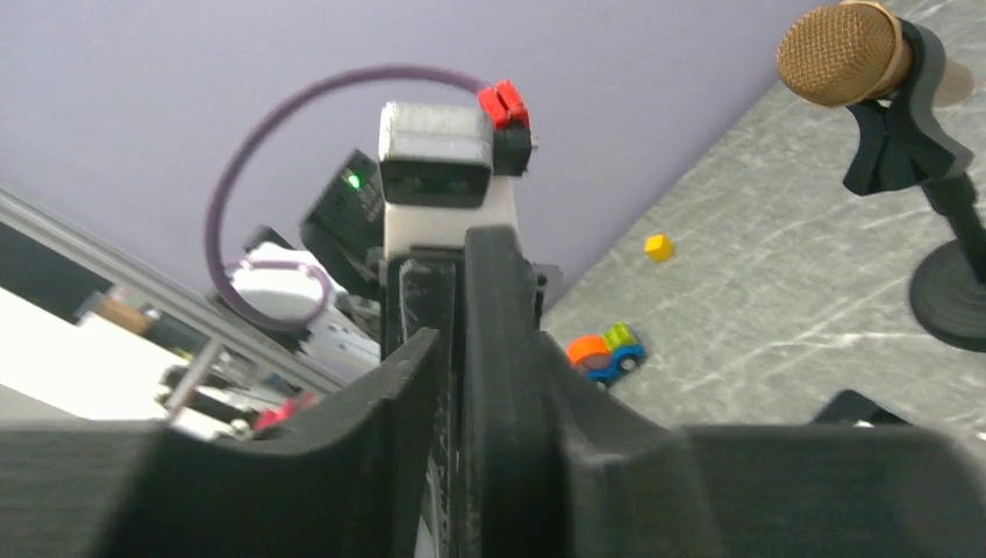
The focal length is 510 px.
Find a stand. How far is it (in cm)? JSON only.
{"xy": [908, 156], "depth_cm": 27.4}
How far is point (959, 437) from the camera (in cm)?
35.3
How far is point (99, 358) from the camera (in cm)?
295.5
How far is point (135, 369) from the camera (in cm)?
308.5
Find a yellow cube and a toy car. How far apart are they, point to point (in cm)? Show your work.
Yellow cube: at (658, 249), depth ~ 68.7 cm
Toy car: at (607, 355), depth ~ 61.7 cm
Difference across the image ~ 15.8 cm
Depth difference = 68.7 - 61.7 = 7.0 cm
Total distance = sqrt(difference across the image**2 + depth difference**2) = sqrt(15.8**2 + 7.0**2) = 17.3 cm
